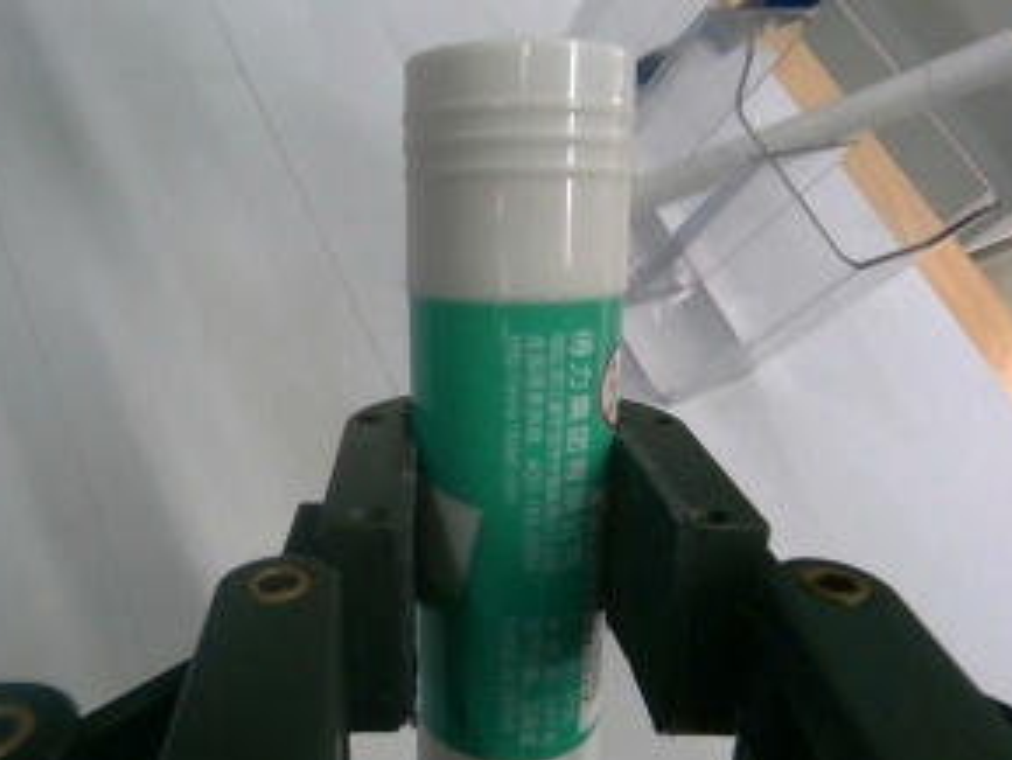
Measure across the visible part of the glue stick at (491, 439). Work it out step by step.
Physical size ≈ 2.3 cm
Endpoints: (418, 439), (611, 439)
Size in the image = 611 − 418 = 193 px
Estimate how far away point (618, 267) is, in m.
0.087
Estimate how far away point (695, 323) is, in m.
0.249
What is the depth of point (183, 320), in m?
0.220
